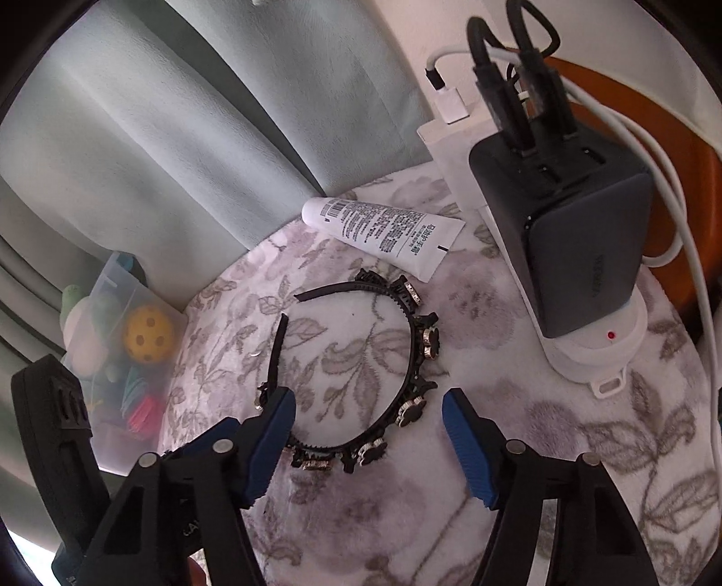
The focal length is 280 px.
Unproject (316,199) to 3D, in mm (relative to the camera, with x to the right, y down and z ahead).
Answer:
(-45, -106, 242)

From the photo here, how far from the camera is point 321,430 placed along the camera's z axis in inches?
5.88

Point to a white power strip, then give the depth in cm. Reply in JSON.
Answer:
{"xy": [591, 356], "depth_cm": 7.5}

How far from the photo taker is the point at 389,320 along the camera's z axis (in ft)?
0.54

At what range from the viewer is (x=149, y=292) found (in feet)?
1.01

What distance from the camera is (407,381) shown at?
5.05 inches

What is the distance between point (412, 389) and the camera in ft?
0.42

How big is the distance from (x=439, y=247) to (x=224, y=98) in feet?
0.68

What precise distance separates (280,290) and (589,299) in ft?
0.78

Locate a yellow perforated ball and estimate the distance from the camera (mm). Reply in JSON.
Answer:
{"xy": [149, 338], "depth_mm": 297}

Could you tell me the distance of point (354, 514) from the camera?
0.11m

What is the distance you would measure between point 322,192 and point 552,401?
260 millimetres

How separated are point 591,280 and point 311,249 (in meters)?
0.24

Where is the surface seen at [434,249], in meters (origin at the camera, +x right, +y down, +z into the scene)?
(0.045, -0.040, 0.170)

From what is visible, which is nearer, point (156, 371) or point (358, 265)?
point (358, 265)

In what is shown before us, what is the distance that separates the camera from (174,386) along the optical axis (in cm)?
29.5

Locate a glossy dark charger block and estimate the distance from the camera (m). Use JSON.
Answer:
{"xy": [582, 253], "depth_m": 0.048}

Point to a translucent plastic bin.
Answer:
(122, 293)

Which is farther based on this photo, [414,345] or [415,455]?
[414,345]

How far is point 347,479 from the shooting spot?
124 mm

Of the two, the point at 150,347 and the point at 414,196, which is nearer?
the point at 414,196
